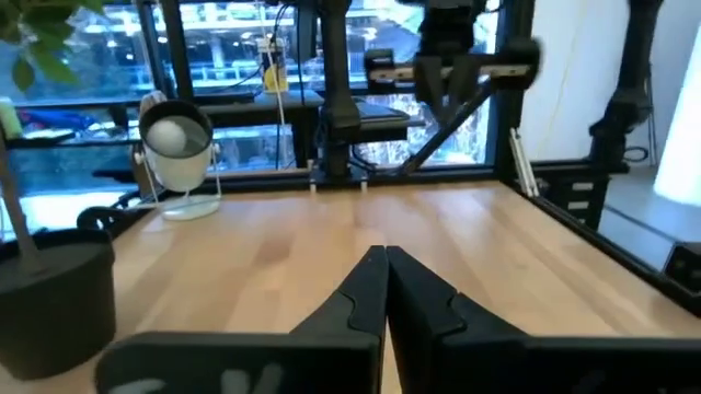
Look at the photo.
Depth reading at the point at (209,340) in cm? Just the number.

3.5

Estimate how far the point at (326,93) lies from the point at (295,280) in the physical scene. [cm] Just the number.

40.8

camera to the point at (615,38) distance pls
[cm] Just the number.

259.9

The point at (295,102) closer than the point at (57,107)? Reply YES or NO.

YES.

